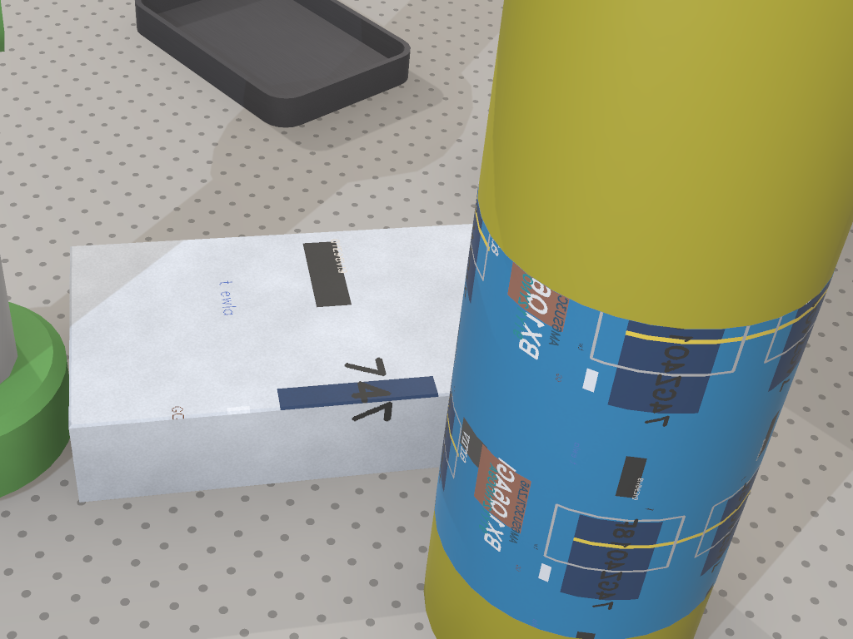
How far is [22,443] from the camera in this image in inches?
15.94

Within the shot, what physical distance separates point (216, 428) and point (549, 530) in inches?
5.25

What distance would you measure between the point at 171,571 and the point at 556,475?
5.98 inches

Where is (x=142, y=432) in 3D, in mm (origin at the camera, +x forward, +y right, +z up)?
(402, -91, -36)

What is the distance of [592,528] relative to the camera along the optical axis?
31.6cm

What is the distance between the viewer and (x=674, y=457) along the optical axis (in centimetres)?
29.8

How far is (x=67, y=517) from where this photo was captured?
41.3 cm

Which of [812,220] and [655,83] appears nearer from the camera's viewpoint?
[655,83]

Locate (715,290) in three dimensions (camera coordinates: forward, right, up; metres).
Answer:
(0.265, 0.061, 0.006)

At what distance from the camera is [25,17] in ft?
2.176

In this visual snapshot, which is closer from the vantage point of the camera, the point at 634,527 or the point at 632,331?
the point at 632,331

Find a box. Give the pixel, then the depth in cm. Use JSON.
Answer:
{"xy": [261, 358], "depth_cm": 42.5}

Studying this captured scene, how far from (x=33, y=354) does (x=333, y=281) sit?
0.109 meters

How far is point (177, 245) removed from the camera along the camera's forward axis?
46.8 centimetres

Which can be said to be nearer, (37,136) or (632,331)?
(632,331)

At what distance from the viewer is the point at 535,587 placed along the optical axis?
1.106 ft

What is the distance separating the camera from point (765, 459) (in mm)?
461

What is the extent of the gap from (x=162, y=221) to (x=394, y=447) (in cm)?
17.2
